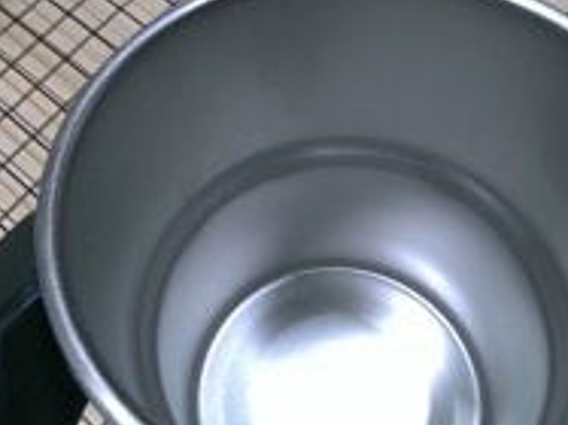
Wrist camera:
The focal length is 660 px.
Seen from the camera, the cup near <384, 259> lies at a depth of 123 millimetres.
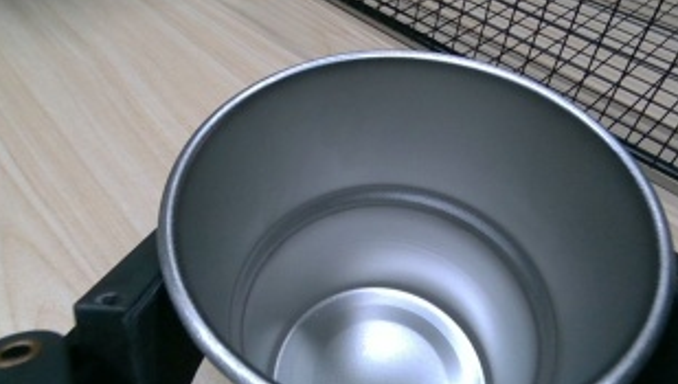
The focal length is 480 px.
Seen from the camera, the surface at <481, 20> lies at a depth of 254 millimetres.
